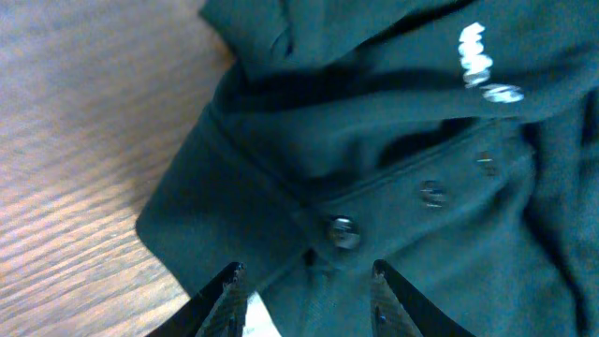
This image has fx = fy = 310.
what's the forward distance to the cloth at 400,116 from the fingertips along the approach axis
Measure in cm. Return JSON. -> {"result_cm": 6.1}
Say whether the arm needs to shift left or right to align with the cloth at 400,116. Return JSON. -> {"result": "right"}
